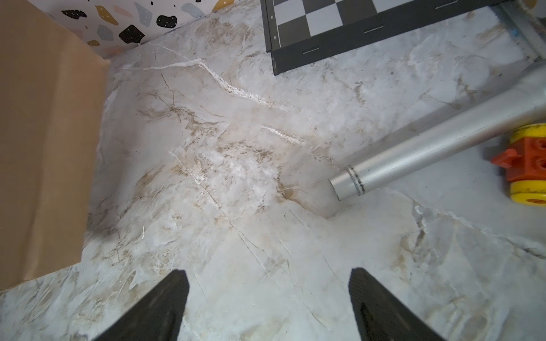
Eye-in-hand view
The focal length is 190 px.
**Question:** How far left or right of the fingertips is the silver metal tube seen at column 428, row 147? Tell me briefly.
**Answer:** Looks like 14.6cm right.

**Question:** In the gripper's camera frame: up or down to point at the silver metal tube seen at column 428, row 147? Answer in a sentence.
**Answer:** It has to go up to point at the silver metal tube seen at column 428, row 147.

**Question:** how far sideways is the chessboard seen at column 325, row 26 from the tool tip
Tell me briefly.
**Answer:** About 7.0cm right.

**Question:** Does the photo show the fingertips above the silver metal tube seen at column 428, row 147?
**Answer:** No.

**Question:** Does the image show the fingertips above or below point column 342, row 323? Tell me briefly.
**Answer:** In the image, the fingertips are above point column 342, row 323.

